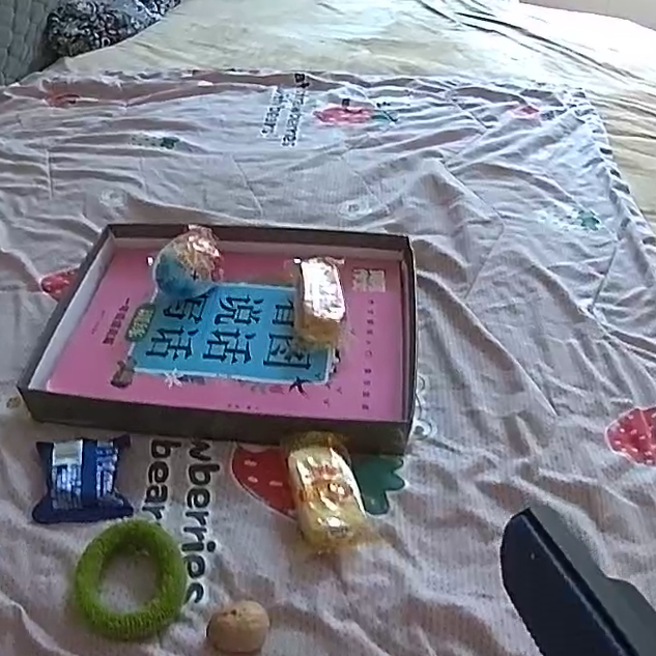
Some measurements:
Query: the yellow wrapped cake at 328,488 how wide
Options: 8.7 centimeters | 4.3 centimeters
Result: 4.3 centimeters
Query: Estimate how far the walnut at 239,628 lies from the yellow wrapped cake at 328,488 in the physical scene.
Options: 19.6 centimeters | 11.2 centimeters
Result: 11.2 centimeters
Query: Ranking the yellow wrapped cake at 328,488 and the walnut at 239,628 by distance from the camera, which comes out farther?
Options: the walnut | the yellow wrapped cake
Result: the yellow wrapped cake
